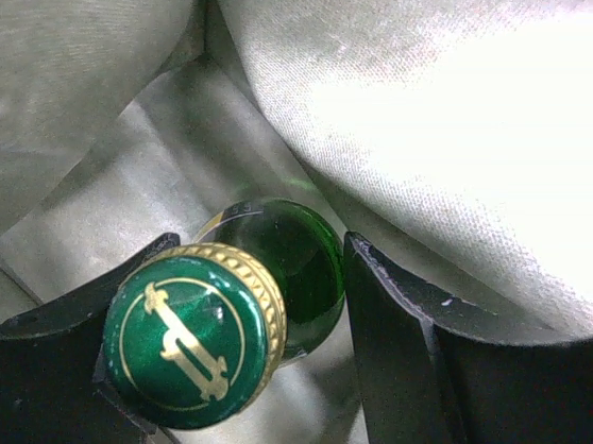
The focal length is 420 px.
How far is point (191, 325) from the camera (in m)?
0.068
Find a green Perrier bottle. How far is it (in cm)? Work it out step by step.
Location: (230, 305)
Edges: (175, 247), (273, 370)
Apparent size = √((273 − 175)² + (370 − 247)²) = 157 px
Actual size ≈ 2.8 cm
Distance = focal length × actual size ÷ apparent size = 420 × 2.8 ÷ 157 = 7.5 cm
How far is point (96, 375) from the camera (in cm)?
7.0
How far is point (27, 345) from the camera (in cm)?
4.9
